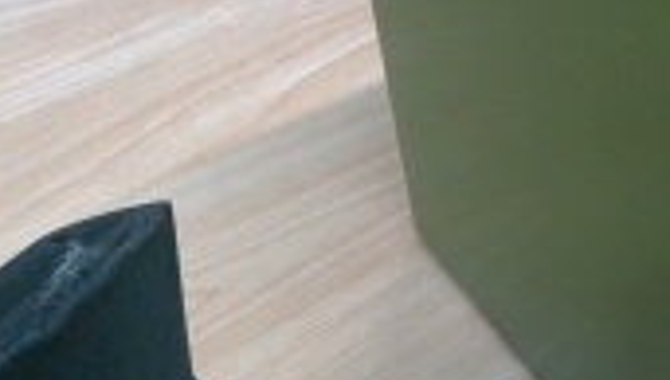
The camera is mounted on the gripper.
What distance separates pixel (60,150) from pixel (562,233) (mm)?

184 mm

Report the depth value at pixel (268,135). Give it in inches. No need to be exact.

11 in

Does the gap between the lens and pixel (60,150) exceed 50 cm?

no

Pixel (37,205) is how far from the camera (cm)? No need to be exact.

26 cm

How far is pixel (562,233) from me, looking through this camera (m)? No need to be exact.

0.14 m

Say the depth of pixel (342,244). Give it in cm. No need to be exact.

23 cm

